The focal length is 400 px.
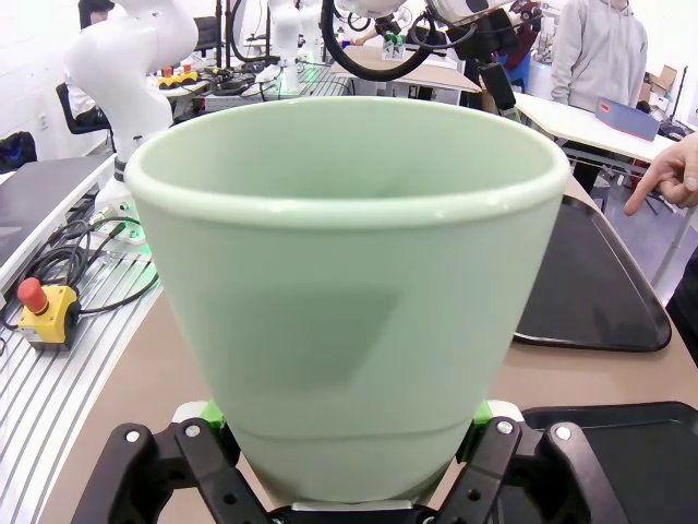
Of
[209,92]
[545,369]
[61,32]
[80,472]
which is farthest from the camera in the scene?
[61,32]

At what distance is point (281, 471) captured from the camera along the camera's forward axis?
0.09 m

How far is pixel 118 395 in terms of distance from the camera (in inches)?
10.61

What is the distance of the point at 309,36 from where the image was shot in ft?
7.14

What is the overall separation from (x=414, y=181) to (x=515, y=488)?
0.756 feet

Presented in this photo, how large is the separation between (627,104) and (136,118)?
6.601 ft

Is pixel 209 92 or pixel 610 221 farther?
pixel 610 221

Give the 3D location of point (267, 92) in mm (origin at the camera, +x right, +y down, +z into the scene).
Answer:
(-350, -759, 1520)

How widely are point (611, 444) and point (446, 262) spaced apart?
1.043 ft

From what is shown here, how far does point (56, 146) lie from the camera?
2.37 m

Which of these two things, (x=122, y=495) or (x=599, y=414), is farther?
(x=599, y=414)

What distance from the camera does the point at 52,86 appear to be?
7.055ft

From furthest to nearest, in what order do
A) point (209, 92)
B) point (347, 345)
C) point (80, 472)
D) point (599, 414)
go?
point (209, 92), point (599, 414), point (80, 472), point (347, 345)

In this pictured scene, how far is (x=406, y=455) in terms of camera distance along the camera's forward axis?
8.5 centimetres

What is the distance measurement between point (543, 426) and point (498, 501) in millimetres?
76

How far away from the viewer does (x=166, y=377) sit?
0.956 feet

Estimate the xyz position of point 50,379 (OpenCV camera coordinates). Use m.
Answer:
(-0.409, 0.146, 0.411)

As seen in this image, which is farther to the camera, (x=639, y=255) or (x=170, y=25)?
(x=639, y=255)

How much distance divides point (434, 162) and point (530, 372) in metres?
0.27

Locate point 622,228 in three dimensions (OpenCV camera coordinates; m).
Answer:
(2.058, -0.330, 2.477)

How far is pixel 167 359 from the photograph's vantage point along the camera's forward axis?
12.02 inches

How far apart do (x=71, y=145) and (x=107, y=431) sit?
10.813ft

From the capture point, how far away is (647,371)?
31.7cm
